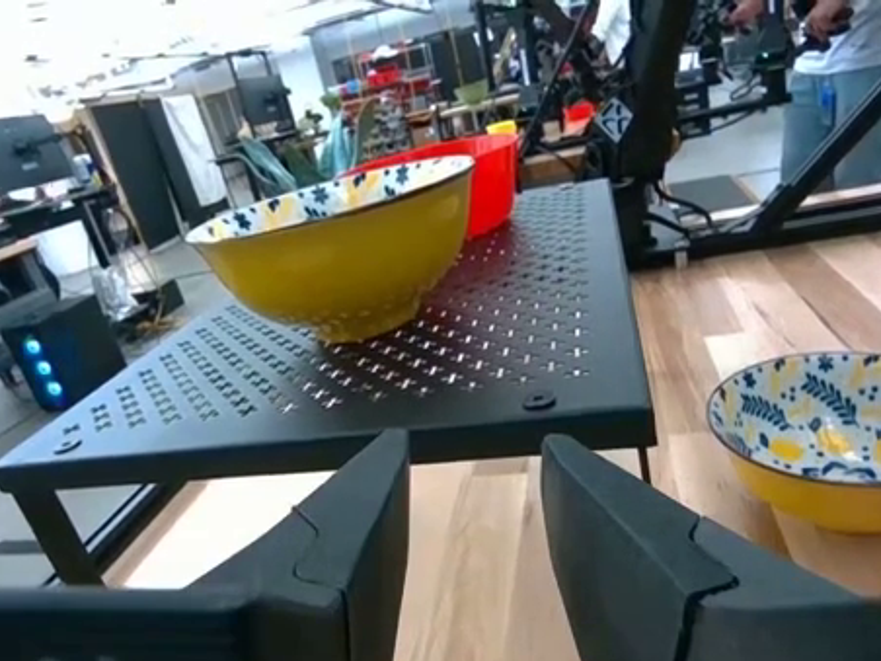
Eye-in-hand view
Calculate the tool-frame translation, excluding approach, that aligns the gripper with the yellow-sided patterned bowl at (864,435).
Right by 22.4cm; down by 10.0cm
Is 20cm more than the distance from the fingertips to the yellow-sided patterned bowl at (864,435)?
No
